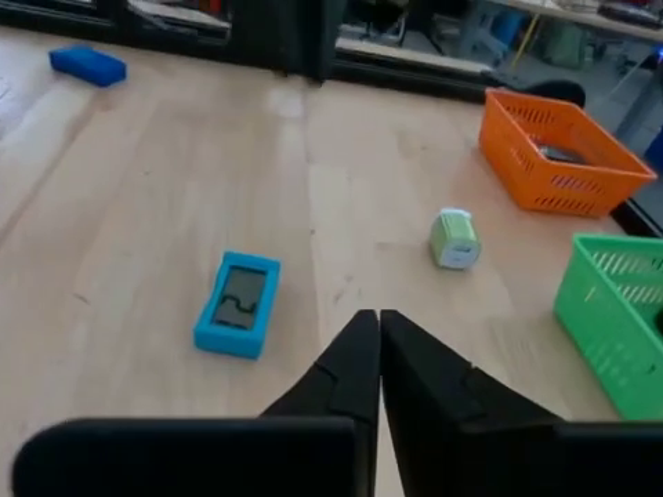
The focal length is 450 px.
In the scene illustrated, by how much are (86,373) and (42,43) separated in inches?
17.51

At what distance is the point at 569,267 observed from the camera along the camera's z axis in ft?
0.952

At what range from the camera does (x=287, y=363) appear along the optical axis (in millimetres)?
241

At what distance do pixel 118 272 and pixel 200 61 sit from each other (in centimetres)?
36.2

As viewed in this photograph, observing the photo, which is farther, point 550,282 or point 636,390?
point 550,282

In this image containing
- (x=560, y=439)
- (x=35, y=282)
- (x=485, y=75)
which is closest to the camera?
(x=560, y=439)

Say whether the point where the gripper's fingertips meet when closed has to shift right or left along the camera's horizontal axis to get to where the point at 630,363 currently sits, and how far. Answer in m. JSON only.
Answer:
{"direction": "right", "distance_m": 0.152}

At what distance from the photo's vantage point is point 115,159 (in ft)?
1.150

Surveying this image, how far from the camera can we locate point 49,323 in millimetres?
231

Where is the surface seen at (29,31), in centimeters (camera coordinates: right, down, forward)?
(-34.5, -24.9, 51.0)

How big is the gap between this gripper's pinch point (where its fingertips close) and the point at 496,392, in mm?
46

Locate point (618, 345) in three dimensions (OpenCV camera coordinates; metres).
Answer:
(0.161, 0.055, 0.249)

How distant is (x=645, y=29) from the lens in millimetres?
1929

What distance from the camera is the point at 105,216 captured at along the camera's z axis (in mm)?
301

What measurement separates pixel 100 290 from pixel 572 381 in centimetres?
28.3

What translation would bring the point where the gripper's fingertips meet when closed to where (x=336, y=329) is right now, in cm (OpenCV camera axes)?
(-0.8, 2.9, 15.6)

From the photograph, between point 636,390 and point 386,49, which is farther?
point 386,49

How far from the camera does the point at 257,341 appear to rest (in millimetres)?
230

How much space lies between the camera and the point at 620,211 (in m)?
0.424

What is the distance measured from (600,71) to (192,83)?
4212 millimetres

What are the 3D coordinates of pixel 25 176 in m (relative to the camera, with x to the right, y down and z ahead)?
(-0.216, -0.051, 0.315)

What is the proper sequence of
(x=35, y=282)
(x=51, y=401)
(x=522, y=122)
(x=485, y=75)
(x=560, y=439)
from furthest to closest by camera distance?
(x=485, y=75) → (x=522, y=122) → (x=35, y=282) → (x=51, y=401) → (x=560, y=439)

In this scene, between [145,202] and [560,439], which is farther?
[145,202]

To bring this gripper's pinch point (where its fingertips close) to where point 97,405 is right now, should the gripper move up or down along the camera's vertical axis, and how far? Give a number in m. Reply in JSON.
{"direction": "down", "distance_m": 0.053}

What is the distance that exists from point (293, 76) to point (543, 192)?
0.327 meters

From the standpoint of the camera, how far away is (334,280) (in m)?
0.295

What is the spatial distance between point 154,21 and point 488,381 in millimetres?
593
